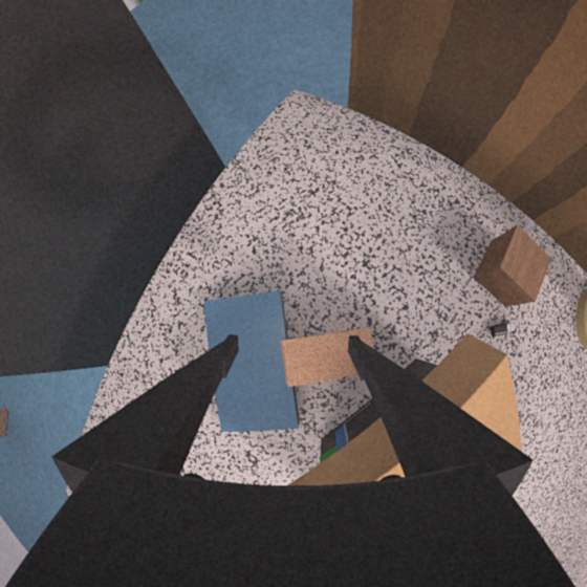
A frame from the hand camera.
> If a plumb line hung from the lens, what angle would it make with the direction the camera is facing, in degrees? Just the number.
10
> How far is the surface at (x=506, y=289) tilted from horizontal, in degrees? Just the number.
90
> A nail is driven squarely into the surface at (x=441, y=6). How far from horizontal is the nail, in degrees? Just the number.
0
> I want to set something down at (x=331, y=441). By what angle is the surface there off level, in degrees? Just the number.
90
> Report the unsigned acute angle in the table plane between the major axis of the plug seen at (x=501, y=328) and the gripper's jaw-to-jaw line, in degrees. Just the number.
6
